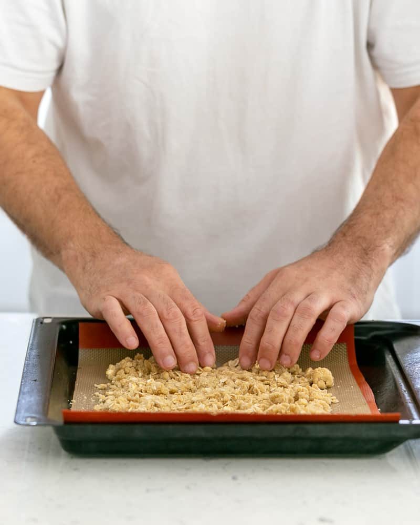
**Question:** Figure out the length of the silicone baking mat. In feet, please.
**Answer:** 1.2

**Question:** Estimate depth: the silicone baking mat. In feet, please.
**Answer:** 4.4

